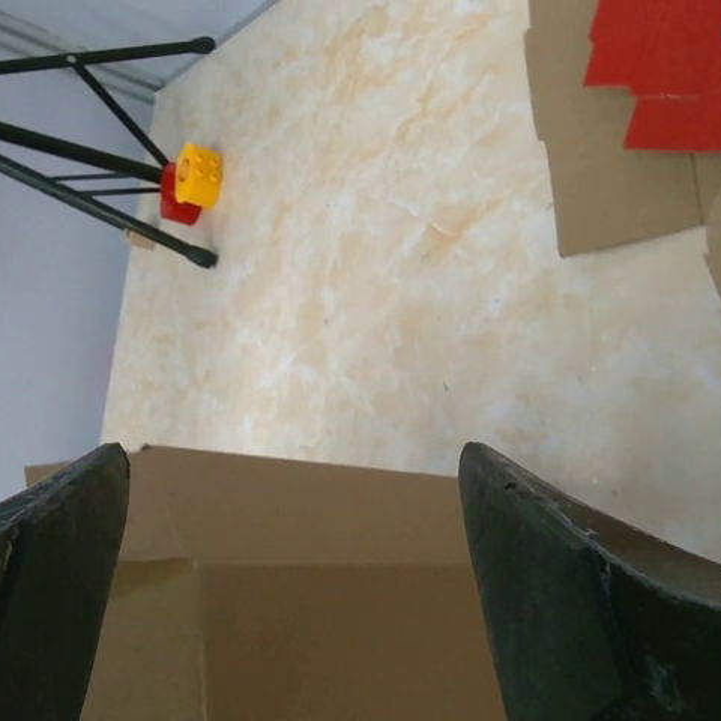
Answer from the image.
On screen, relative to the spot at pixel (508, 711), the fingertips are higher.
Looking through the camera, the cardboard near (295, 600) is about 18 cm away.
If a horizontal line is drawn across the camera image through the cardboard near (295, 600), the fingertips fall above it.
